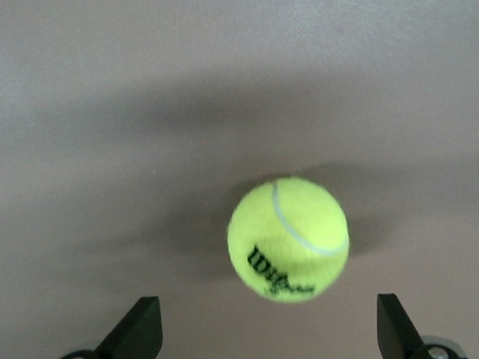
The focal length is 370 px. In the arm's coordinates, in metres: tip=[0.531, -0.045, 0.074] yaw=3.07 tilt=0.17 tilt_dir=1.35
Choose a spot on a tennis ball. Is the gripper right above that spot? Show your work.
Tennis ball: at (288, 231)
Going straight down, the gripper lands at: (273, 272)
Offset right in the image ≈ 0.009 m
Offset up in the image ≈ 0.020 m
Image right, in the arm's axes = (cos(yaw), sin(yaw)) = (cos(3.07), sin(3.07)) = (-0.997, 0.072)
Image up, in the arm's axes = (-sin(yaw), cos(yaw)) = (-0.072, -0.997)
Move = offset right × image right + offset up × image up = 0.009 × (-0.997, 0.072) + 0.020 × (-0.072, -0.997) = (-0.010, -0.019) m
New position = tip + move = (0.531, -0.045) + (-0.010, -0.019) = (0.521, -0.064) m
Length of the move = √((-0.010)² + (-0.019)²) = 0.021 m
Lined up (within 0.02 m)? 0.021 ≥ 0.02, so no
